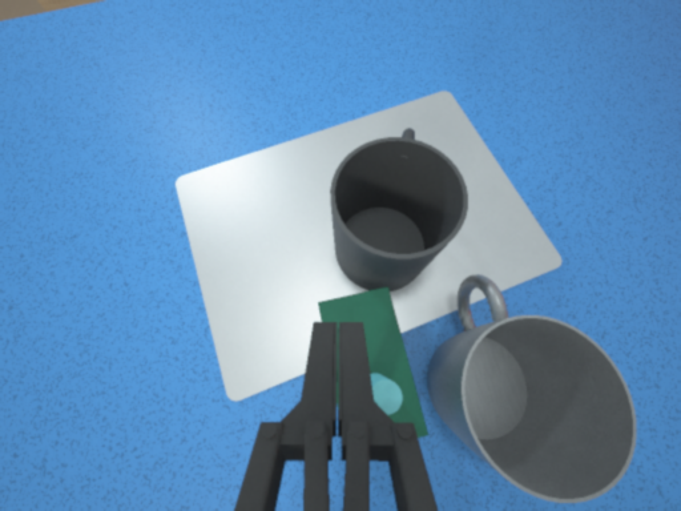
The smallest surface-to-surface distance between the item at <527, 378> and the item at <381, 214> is 2.8 centimetres.
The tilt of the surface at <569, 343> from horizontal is 89°.
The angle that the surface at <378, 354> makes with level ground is 0°.
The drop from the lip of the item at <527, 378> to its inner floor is 8.7 centimetres.
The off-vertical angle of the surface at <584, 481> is 1°.
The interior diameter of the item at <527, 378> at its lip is 8.8 centimetres.
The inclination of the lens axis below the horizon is 71°.
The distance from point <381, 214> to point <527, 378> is 18.8 centimetres.
